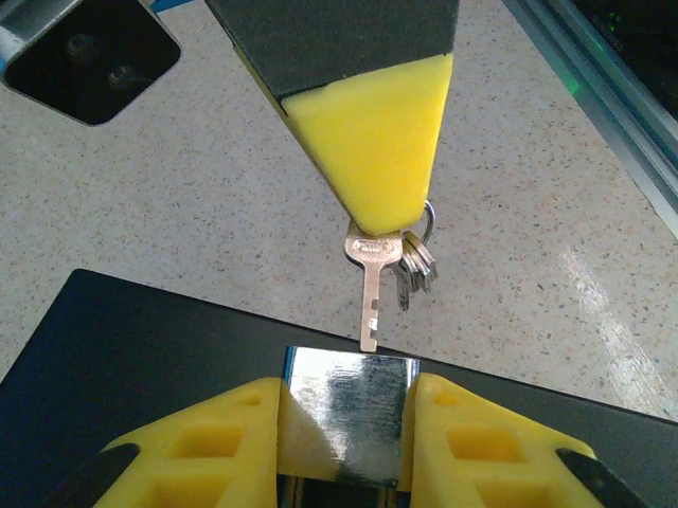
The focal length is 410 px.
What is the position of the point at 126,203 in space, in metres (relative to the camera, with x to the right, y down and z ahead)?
(-0.200, -0.047, 0.386)

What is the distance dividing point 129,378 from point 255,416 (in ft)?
0.214

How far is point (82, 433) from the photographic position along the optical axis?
4.49 inches

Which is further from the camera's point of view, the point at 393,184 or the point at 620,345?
the point at 620,345

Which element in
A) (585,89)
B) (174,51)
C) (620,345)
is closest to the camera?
(174,51)

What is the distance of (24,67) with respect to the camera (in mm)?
106

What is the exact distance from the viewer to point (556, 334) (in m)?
0.266

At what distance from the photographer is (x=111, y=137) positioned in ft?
1.420

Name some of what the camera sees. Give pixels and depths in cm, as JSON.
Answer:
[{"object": "key", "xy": [368, 302], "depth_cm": 9.7}, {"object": "black box", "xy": [127, 360], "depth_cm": 12.1}, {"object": "padlock", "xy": [351, 418], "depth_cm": 8.4}]

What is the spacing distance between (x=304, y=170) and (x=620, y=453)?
31.3 cm

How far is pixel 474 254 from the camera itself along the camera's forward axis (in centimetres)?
30.1

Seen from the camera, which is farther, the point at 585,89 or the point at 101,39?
the point at 585,89

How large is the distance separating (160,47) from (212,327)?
3.55 inches

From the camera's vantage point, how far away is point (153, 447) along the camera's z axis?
0.206ft

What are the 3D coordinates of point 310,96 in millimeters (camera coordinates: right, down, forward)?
(-6, -31, 82)

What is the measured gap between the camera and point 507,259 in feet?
0.965

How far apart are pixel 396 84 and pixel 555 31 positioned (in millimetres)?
414

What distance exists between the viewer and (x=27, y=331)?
0.343m
